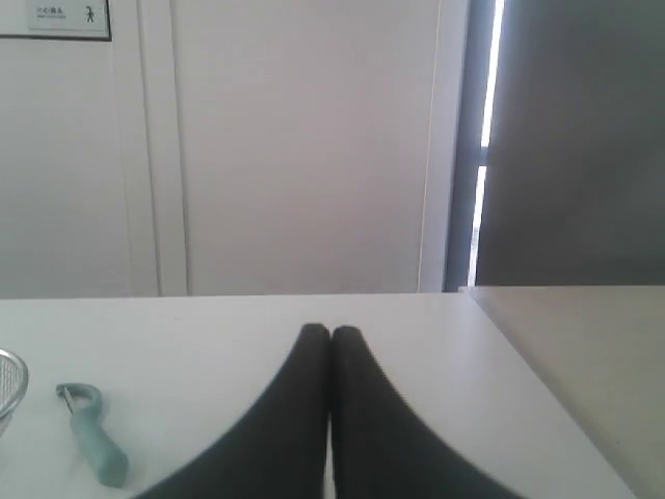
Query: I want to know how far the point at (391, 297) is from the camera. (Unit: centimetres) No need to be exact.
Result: 77 cm
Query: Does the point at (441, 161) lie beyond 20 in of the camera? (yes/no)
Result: yes
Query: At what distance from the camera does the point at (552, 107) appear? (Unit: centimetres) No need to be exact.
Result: 90 cm
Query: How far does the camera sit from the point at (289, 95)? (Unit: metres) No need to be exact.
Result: 0.92 m
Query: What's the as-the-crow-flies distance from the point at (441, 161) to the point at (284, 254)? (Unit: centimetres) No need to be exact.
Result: 35 cm
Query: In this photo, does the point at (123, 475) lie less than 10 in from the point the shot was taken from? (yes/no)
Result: no
